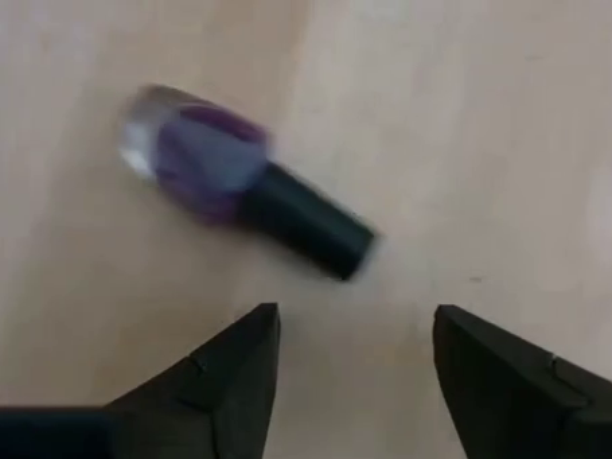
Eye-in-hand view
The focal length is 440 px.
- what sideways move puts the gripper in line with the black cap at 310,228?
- From here, 1.1 cm to the left.
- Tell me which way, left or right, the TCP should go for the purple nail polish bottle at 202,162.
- It's left for the purple nail polish bottle at 202,162.
